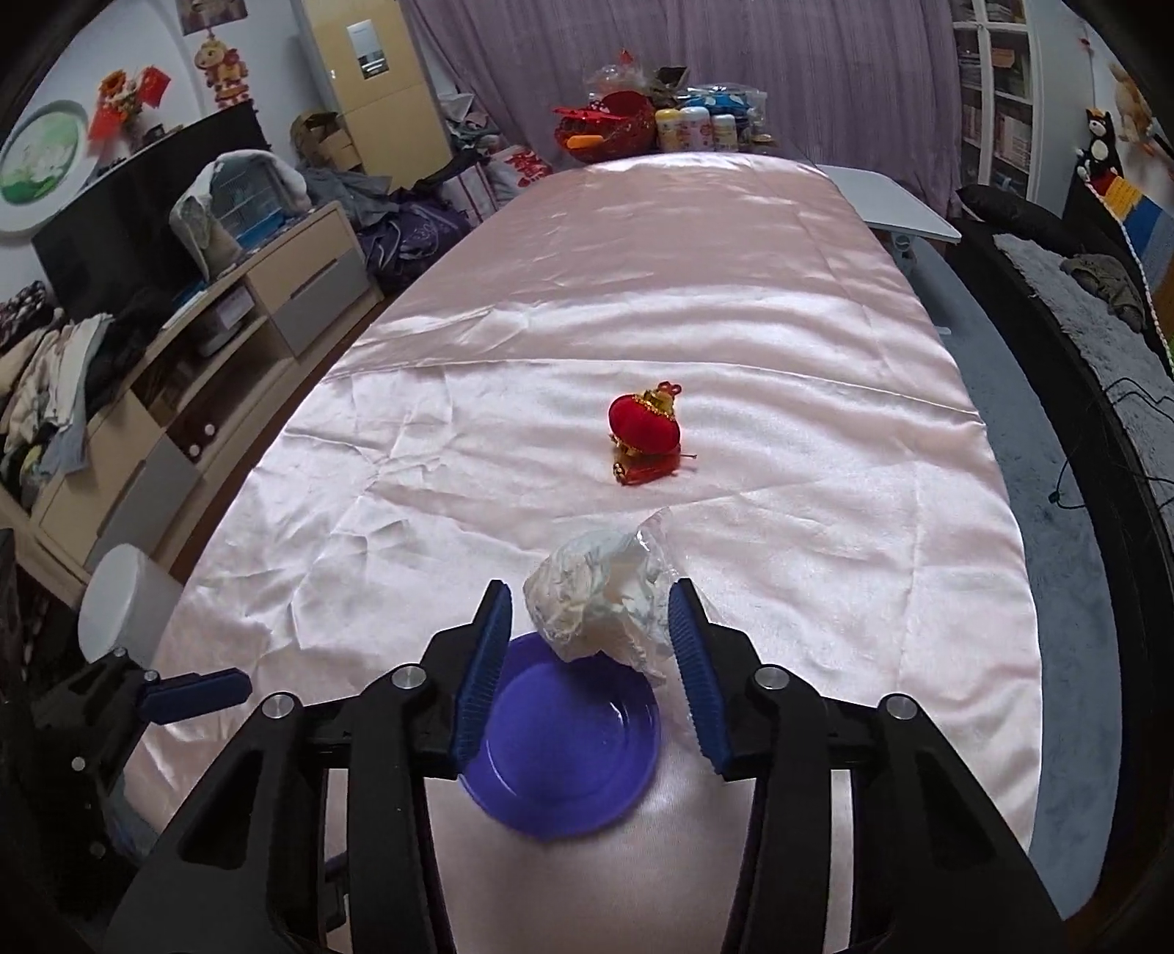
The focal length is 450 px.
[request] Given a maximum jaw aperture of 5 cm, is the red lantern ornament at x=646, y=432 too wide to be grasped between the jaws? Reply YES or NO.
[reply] NO
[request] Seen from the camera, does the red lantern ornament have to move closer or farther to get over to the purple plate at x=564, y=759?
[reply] closer
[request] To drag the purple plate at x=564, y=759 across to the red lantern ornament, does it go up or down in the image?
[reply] up
